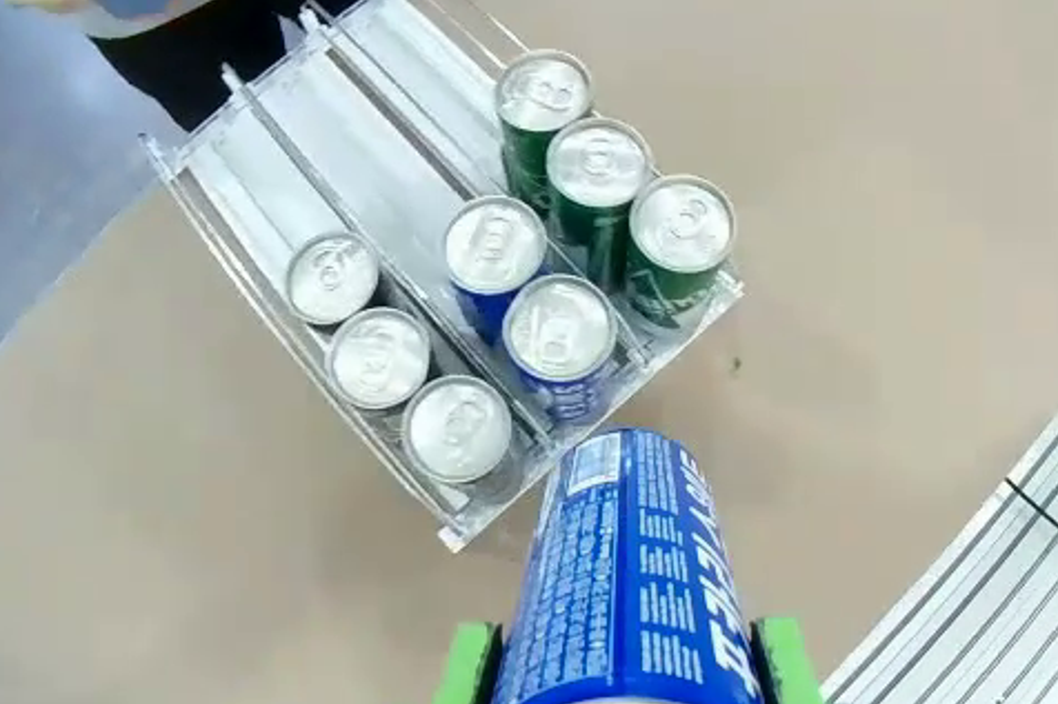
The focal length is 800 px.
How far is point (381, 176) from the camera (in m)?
0.526
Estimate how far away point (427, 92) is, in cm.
53.9
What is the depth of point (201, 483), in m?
0.488
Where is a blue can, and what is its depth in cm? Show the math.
Location: (496, 238)
Edge pixels: (460, 303), (524, 204)
Apparent size = sqrt((524 - 460)**2 + (303 - 204)**2) = 118 px
Physical size ~ 5.8 cm
Depth = focal length * physical size / apparent size = 800 * 5.8 / 118 = 39.3 cm
